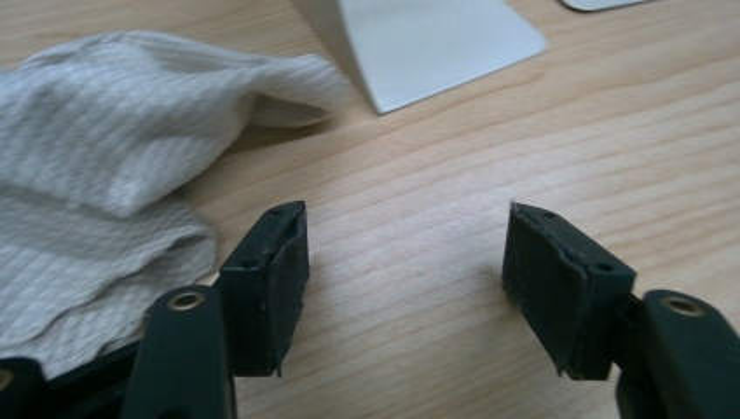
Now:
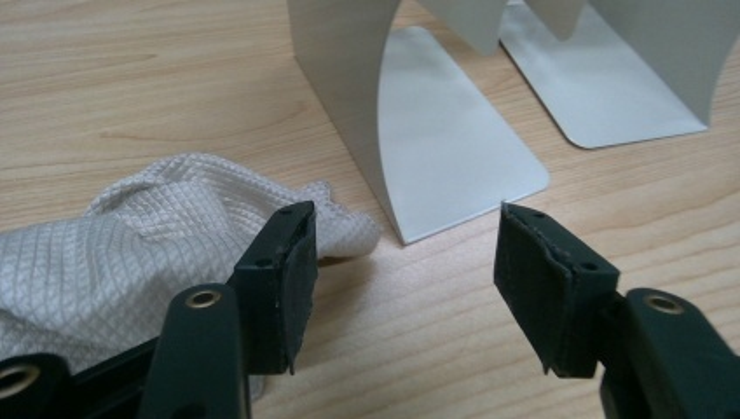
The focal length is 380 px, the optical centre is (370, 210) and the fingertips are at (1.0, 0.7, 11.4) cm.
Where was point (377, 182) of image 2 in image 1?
[348, 58]
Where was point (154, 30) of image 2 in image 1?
out of view
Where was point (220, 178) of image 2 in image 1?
[165, 53]
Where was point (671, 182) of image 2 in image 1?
[691, 37]
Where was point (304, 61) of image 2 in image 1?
out of view
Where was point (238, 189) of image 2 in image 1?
[184, 64]
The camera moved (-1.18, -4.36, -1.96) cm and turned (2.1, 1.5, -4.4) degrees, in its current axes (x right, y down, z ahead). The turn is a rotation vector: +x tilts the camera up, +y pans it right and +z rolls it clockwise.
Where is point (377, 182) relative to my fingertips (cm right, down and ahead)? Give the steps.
Same point in image 1: (348, 58)
Lens distortion: small
Corrected for the turn = (348, 58) rotated by (-2.1, -1.5, 4.4) degrees = (349, 72)
Disparity in y = 72 − 182 = -110 px
Pixels from centre = 72 − 210 = -138 px
Depth = (focal length × move down − pixels from centre × move ahead) / disparity = (380 × (-4.36) − (-138) × (-1.96)) / (-110) = (-1656.8 − 270.48) / (-110) = -1927.28 / (-110) = 17.5 cm
Right of the camera = (x − centre x) × depth / focal length = (377 − 370) × 17.5 / 380 = 0.3 cm
Down from the camera = (y − centre y) × depth / focal length = (182 − 210) × 17.5 / 380 = -1.3 cm
From the fingertips = (right, down, depth) − fingertips = (0.3, -1.3, 17.5) − (1.0, 0.7, 11.4) = (-0.7, -2.0, 6.1) cm
Would closing now pinch that exact spot? no
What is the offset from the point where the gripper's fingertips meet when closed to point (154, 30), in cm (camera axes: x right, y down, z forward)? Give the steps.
Same point in image 1: out of view, so can't triangulate
Depth by eye ≈ 22.6 cm
Right of the camera ≈ -13.0 cm
Down from the camera ≈ -10.8 cm
From the fingertips = (right, down, depth) − fingertips = (-13.0, -10.8, 22.6) − (1.0, 0.7, 11.4) = (-14.0, -11.5, 11.2) cm
Would closing now pinch that exact spot? no
